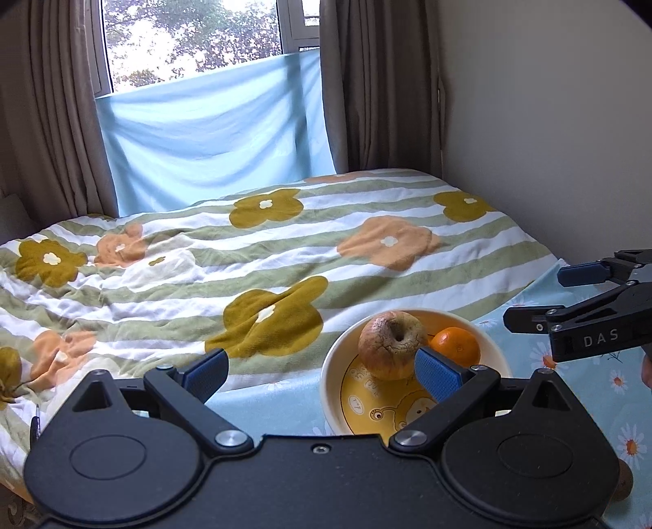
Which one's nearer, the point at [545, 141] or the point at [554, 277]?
The point at [554, 277]
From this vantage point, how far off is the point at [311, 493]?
About 1.8 inches
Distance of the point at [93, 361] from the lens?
About 22.3 inches
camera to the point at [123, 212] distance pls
About 52.2 inches
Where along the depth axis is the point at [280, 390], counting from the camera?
About 12.6 inches
